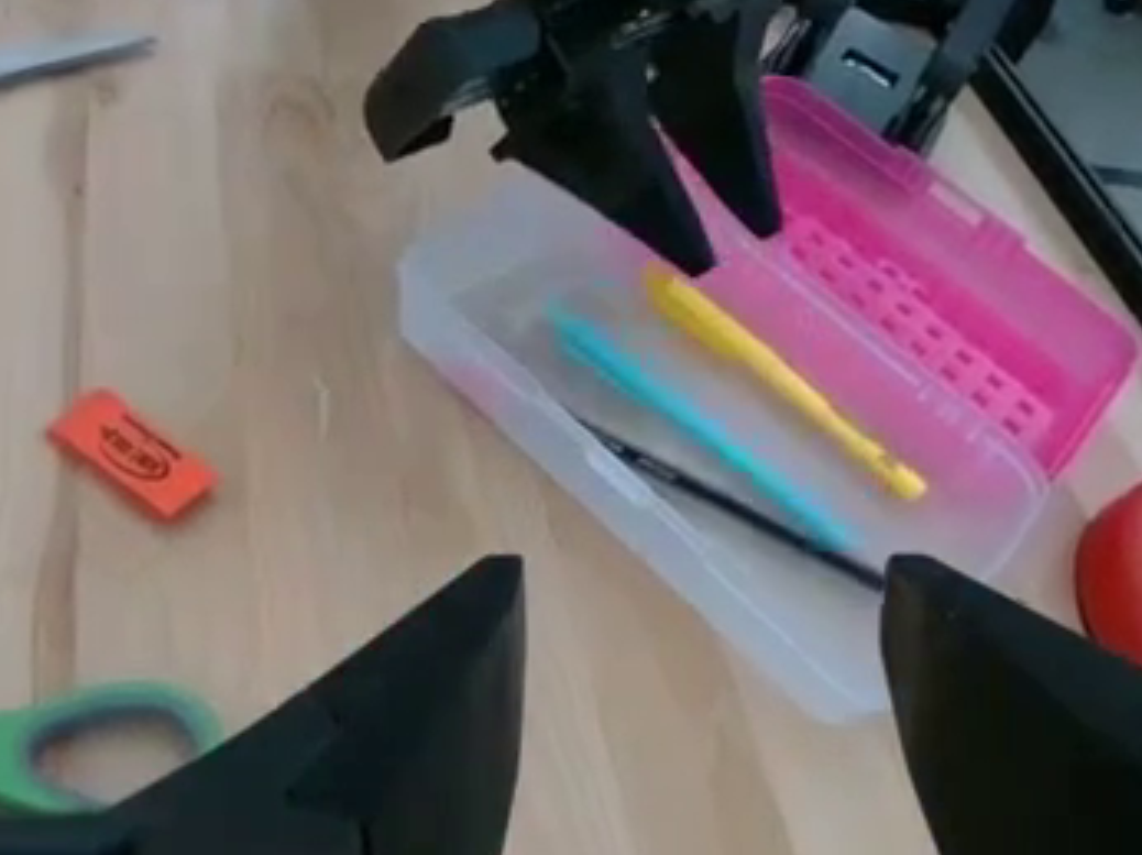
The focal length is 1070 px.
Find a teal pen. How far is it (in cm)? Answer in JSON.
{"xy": [589, 344], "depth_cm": 39.4}
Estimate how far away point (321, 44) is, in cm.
46.3
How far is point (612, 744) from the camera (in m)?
0.305
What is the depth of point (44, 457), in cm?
30.3
